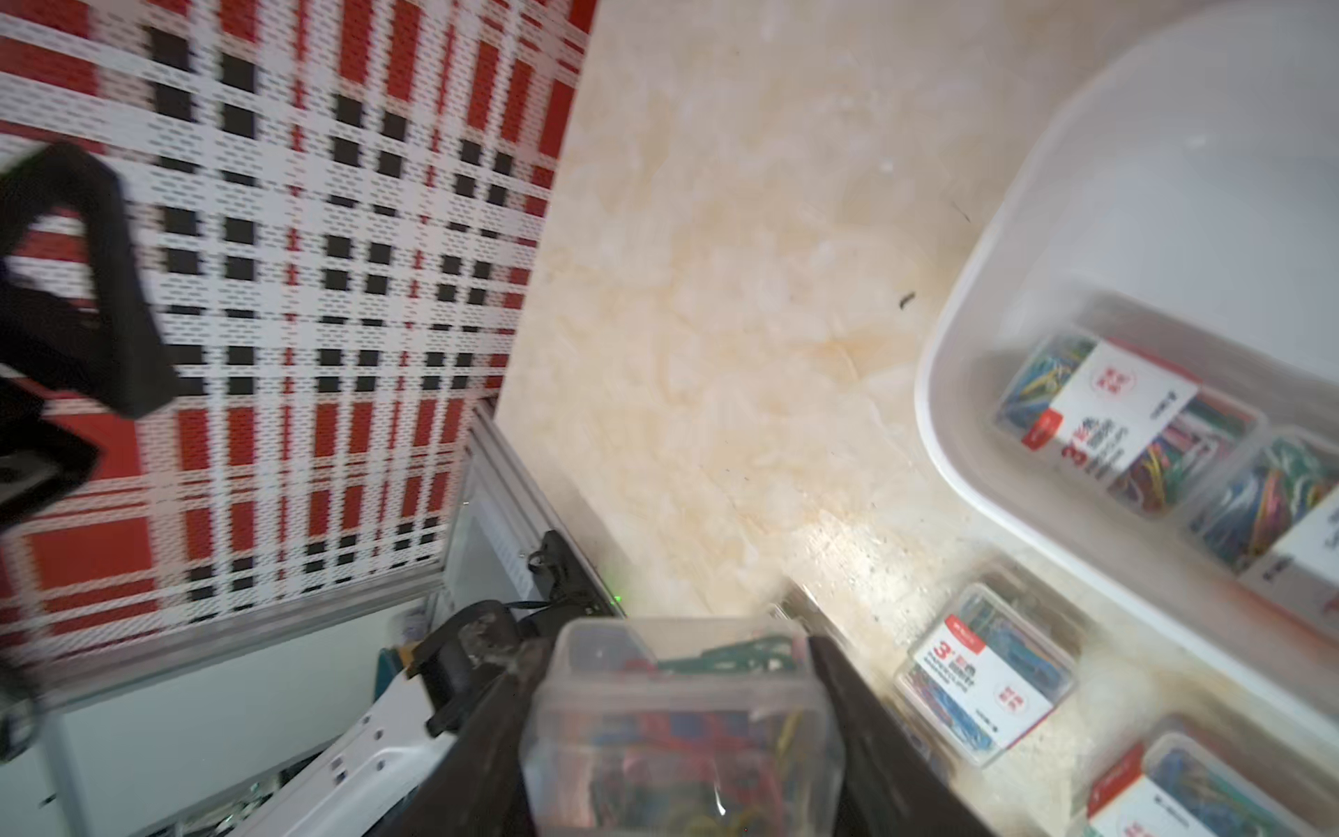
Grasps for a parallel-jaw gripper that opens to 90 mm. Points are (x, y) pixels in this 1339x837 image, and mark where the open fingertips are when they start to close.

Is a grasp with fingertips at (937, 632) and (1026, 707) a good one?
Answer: No

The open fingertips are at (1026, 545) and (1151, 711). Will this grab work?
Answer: No

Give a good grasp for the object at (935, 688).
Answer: [[916, 605], [1059, 734]]

